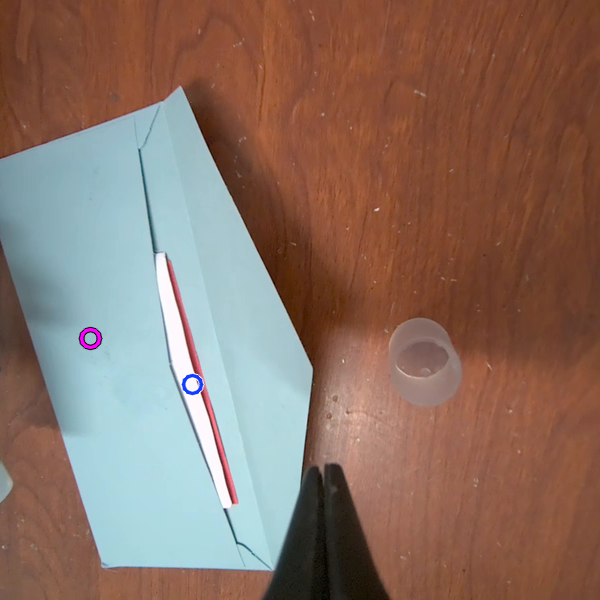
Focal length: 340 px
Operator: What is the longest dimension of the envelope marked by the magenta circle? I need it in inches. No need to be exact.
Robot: Approximately 9 inches
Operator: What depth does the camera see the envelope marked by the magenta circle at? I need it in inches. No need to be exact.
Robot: Approximately 7 inches
